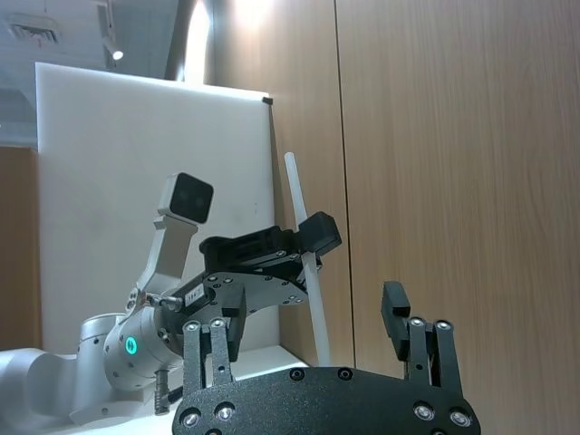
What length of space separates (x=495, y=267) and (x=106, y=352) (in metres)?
0.389

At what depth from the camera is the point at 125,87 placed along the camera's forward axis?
2.656ft

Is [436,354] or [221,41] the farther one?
[221,41]

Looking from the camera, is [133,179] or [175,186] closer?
[175,186]

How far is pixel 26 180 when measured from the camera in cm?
72.8

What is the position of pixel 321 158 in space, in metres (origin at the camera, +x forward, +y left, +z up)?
(0.725, -0.060, 0.121)

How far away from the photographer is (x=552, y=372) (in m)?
0.333

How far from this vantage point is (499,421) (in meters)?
0.385

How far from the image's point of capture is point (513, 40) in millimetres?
358

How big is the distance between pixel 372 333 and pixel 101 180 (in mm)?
651

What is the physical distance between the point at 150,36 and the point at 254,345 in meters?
2.800

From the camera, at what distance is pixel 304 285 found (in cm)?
24.6

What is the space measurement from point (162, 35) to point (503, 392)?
3216 millimetres

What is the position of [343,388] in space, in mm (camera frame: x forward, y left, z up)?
(111, -16, -53)

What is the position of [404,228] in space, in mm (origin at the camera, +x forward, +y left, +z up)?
(511, -162, -16)

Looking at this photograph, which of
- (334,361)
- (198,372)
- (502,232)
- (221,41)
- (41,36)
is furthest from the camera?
(41,36)

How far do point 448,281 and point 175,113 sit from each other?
0.710m

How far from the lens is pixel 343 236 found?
66.0cm

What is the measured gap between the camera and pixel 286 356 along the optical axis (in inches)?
34.19

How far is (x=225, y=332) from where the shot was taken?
15.0 centimetres

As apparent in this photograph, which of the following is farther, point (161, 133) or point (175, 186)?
point (161, 133)

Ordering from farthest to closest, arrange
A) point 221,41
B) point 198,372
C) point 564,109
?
1. point 221,41
2. point 564,109
3. point 198,372
